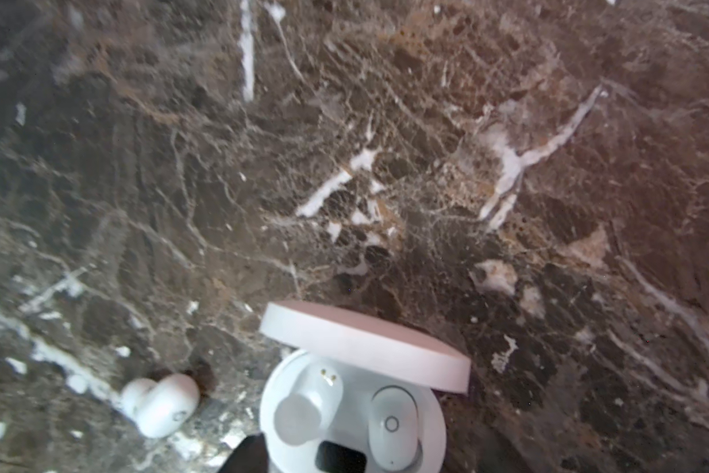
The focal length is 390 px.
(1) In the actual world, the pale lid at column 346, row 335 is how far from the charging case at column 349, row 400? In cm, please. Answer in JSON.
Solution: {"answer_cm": 3.9}
